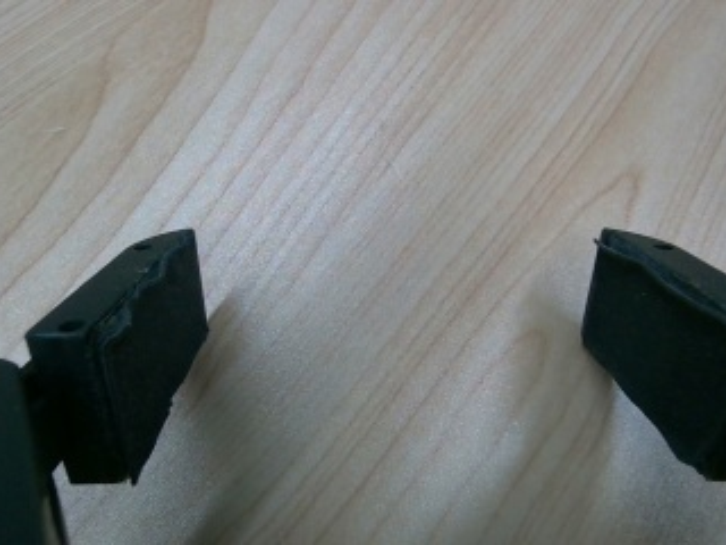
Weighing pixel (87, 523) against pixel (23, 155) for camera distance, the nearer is pixel (87, 523).
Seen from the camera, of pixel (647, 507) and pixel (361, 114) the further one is pixel (361, 114).
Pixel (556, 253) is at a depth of 0.110 meters.
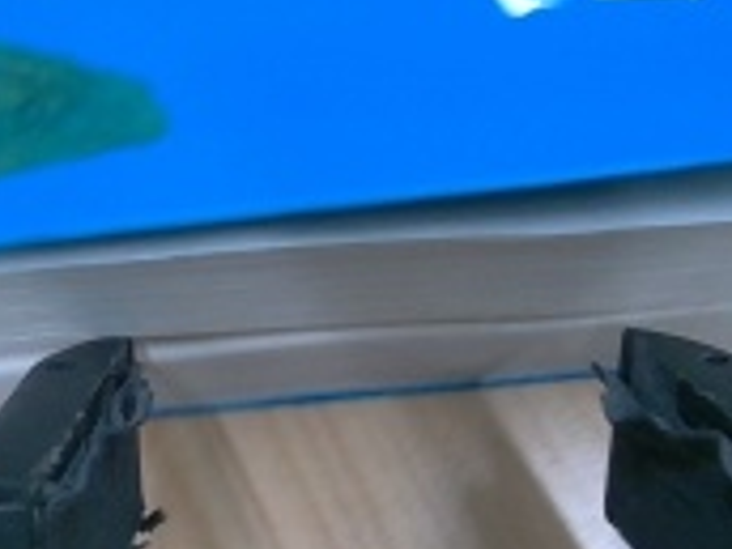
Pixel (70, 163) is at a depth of 0.093 meters.
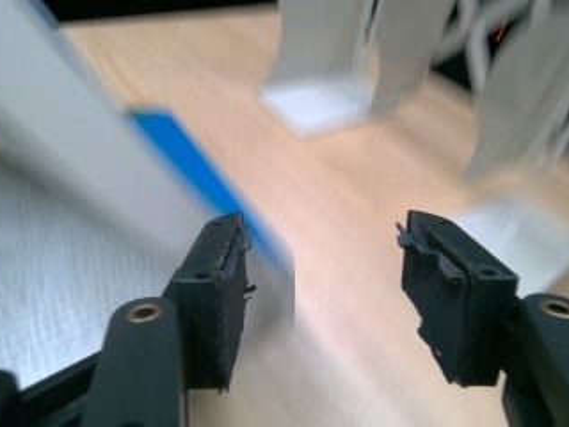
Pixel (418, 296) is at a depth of 0.088 meters.
